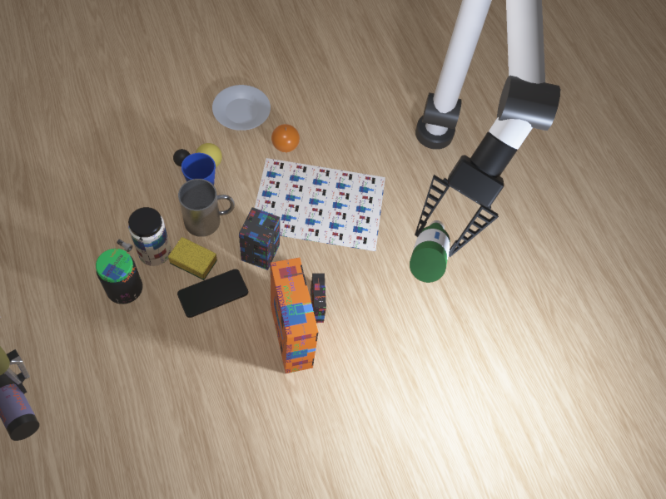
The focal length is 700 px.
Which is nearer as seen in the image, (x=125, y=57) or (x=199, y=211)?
(x=199, y=211)

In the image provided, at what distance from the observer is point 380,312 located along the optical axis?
154.7 cm

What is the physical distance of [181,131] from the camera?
1.737 meters

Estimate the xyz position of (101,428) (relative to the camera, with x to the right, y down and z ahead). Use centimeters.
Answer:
(-45.8, 35.6, 138.3)

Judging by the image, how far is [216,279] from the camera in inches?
60.85

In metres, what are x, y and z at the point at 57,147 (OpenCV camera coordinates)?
(-0.667, -0.247, 1.687)

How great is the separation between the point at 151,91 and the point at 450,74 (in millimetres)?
763

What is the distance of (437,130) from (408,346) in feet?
1.834

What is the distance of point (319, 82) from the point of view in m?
1.846

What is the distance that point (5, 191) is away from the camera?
1619mm

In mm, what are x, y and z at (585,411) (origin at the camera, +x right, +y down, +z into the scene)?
(534, 342, 1475)

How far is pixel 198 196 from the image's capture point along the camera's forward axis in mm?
1598

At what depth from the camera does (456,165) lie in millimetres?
1179

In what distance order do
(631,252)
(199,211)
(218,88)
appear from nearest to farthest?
(199,211) → (631,252) → (218,88)

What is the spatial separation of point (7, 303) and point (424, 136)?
1.040 meters

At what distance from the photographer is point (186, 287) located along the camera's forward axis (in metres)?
1.532

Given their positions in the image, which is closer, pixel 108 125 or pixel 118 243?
pixel 118 243

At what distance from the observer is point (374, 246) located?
5.327 feet

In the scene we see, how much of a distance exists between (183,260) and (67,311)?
265mm

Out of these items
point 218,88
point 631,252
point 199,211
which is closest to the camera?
point 199,211

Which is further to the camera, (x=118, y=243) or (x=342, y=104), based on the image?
(x=342, y=104)

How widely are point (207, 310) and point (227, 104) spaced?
0.572 m

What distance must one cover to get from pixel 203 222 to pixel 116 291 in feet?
0.793
